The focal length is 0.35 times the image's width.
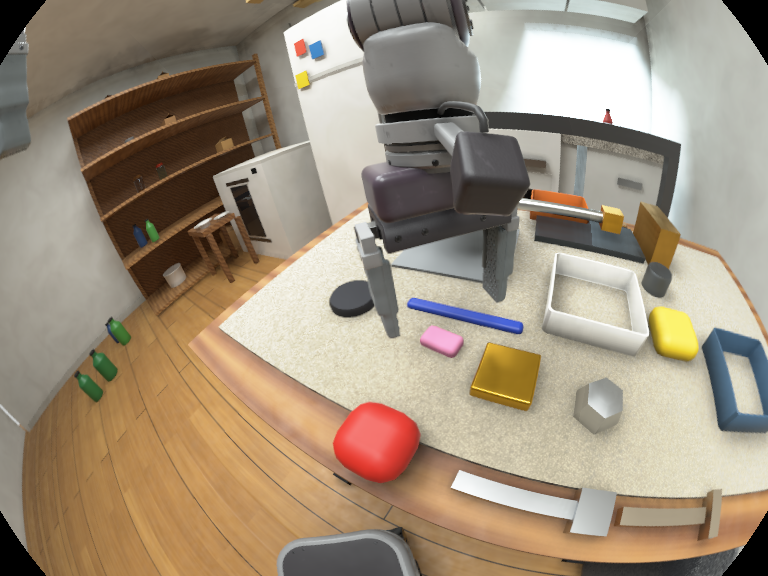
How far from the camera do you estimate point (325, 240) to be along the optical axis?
0.554 metres

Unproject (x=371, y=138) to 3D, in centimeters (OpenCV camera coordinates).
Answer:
(-8.3, -99.1, 158.3)

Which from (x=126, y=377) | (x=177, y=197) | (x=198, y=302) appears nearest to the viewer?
(x=126, y=377)

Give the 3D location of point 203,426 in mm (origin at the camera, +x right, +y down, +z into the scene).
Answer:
(-998, 766, 1104)

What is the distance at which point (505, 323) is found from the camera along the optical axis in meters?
0.280

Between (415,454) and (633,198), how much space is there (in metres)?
1.694

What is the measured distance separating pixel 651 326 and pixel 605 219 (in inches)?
8.90

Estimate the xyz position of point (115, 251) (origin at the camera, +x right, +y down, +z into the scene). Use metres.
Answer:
(-3.287, -0.447, 2.070)

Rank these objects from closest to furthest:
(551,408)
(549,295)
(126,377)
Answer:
(551,408), (549,295), (126,377)

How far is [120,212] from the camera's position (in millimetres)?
1934

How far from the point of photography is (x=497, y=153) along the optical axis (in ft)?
0.248

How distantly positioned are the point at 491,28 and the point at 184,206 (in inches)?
154.12

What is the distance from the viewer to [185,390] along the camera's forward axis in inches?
51.93

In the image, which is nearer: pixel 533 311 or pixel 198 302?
pixel 533 311

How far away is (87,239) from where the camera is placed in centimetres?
169.4

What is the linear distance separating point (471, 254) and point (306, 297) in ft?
0.875

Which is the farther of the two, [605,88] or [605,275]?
[605,88]

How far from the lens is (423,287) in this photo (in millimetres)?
370

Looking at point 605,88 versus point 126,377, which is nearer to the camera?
point 605,88

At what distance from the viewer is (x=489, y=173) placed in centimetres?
7.4

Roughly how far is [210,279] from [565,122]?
310.7 centimetres

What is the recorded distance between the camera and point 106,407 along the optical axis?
46.70 inches

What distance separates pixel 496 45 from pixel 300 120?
8.436 feet
